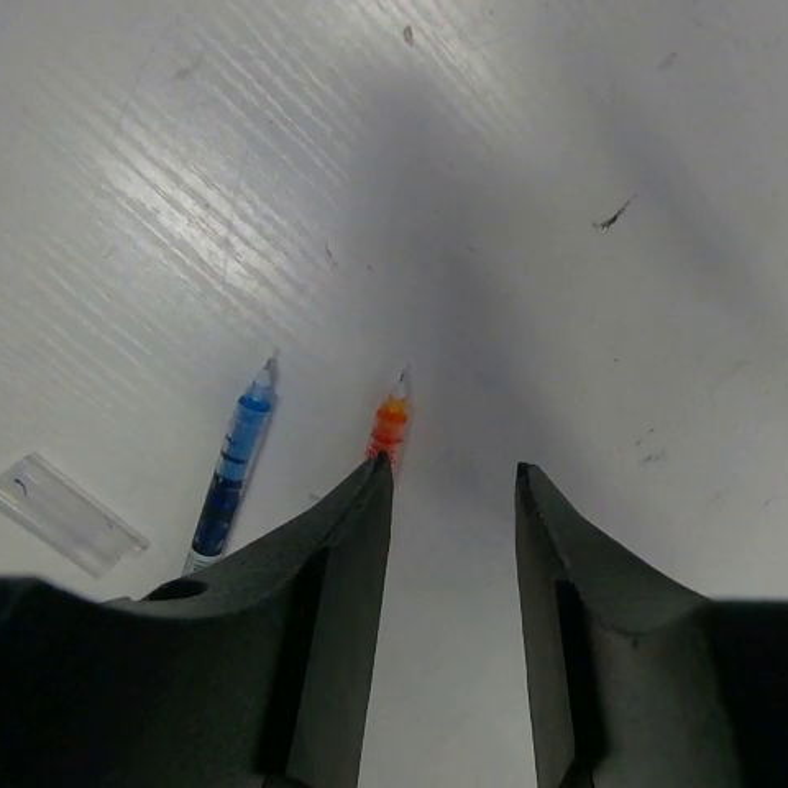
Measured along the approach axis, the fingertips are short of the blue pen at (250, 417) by 2.9 centimetres.
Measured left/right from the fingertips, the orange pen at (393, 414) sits 2.0 centimetres to the left.
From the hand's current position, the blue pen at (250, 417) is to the left.
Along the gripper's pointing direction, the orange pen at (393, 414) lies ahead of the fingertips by 3.5 centimetres.
